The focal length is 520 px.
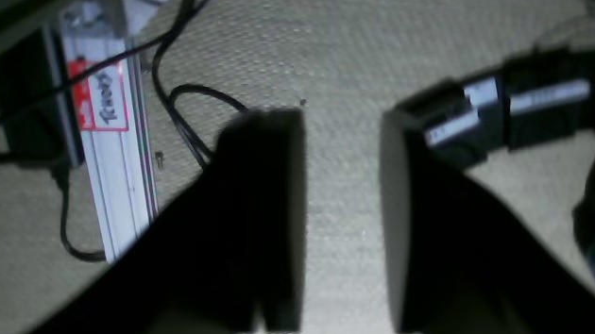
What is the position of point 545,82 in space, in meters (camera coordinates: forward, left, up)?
(0.694, -0.344, 0.117)

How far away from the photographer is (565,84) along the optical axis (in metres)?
0.694

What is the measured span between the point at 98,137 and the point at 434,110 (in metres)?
0.434

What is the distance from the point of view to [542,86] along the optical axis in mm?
696

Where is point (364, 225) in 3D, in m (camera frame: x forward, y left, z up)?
(0.896, -0.119, -0.102)

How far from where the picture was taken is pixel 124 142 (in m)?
0.639

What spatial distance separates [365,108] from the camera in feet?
2.612

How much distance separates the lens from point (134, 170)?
65.5cm

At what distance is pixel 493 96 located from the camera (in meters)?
0.702

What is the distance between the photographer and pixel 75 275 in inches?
37.12

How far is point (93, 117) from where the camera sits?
0.619m

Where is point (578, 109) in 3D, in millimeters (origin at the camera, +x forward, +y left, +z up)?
(714, -404, 82)

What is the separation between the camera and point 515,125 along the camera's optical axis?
718 mm
